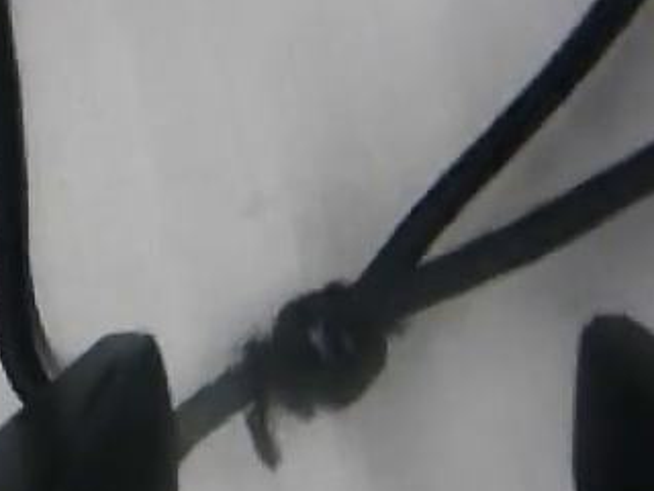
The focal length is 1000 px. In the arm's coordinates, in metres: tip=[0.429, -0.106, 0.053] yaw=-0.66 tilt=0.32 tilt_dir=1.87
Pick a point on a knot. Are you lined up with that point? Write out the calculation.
Knot: pixel (321, 346)
Going straight down, the gripper lands at: (465, 283)
Offset right in the picture: about -0.027 m
Offset up in the picture: about -0.014 m
Picture right, in the arm's axes = (cos(yaw), sin(yaw)) = (cos(-0.66), sin(-0.66)) = (0.790, -0.613)
Picture up, in the arm's axes = (-sin(yaw), cos(yaw)) = (0.613, 0.790)
Move = offset right * picture right + offset up * picture up = -0.027 * (0.790, -0.613) + (-0.014) * (0.613, 0.790) = (-0.030, 0.005) m
Goal = tip + move = (0.429, -0.106) + (-0.030, 0.005) = (0.399, -0.101) m
Length of the move = sqrt((-0.030)^2 + 0.005^2) = 0.030 m
Lined up (within 0.02 m)? 0.030 >= 0.02, so no
